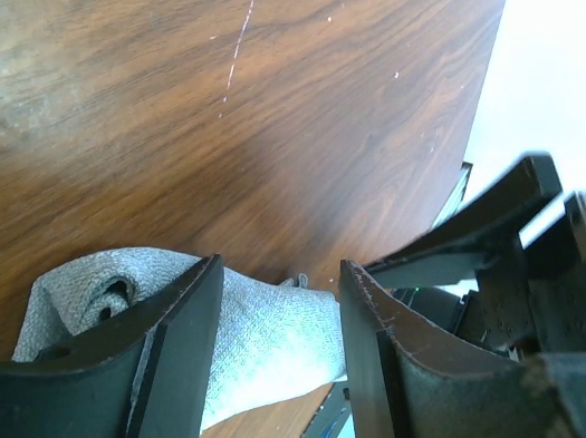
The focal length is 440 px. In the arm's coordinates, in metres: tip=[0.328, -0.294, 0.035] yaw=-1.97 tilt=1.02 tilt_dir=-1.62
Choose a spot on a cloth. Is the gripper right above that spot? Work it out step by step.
Cloth: at (279, 339)
Where the gripper would land: (217, 239)
Gap right in the picture: about 0.001 m
Gap up in the picture: about -0.038 m
Picture right, in the arm's axes = (cos(yaw), sin(yaw)) = (cos(-1.97), sin(-1.97)) = (-0.389, -0.921)
Picture up, in the arm's axes = (-sin(yaw), cos(yaw)) = (0.921, -0.389)
Move = gap right * picture right + gap up * picture up = 0.001 * (-0.389, -0.921) + (-0.038) * (0.921, -0.389) = (-0.035, 0.014) m
New position = tip + move = (0.328, -0.294) + (-0.035, 0.014) = (0.293, -0.280) m
Length of the move = sqrt((-0.035)^2 + 0.014^2) = 0.038 m
Lined up (within 0.02 m)? 0.038 >= 0.02, so no
